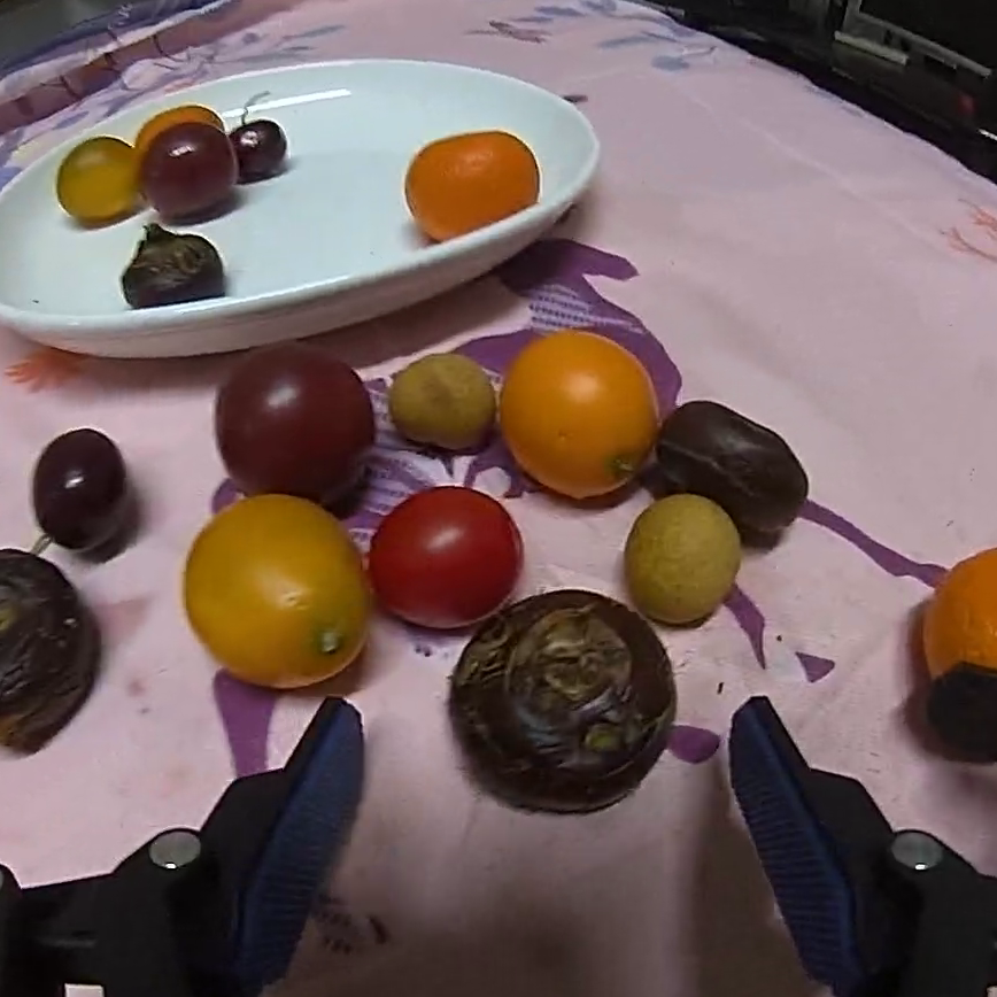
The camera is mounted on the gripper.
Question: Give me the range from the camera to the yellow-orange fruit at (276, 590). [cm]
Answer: about 11.8 centimeters

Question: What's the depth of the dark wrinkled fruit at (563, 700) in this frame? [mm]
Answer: about 120 millimeters

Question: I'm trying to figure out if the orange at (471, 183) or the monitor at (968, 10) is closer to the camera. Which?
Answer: the orange

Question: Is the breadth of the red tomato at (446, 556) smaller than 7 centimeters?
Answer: yep

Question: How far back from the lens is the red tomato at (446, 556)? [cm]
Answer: about 13.4 centimeters

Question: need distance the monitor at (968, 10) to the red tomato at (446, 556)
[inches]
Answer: about 59.9 inches

